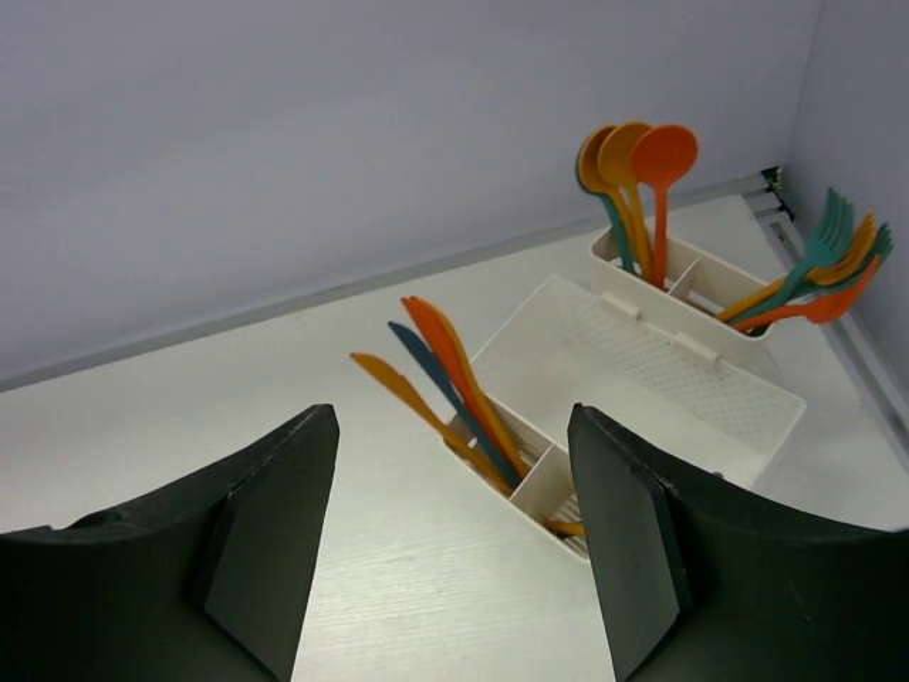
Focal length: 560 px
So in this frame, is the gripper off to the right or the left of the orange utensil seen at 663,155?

left

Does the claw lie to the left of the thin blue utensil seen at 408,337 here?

no

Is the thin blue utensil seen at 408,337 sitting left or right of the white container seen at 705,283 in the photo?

left

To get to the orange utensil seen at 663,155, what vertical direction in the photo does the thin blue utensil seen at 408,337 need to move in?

up

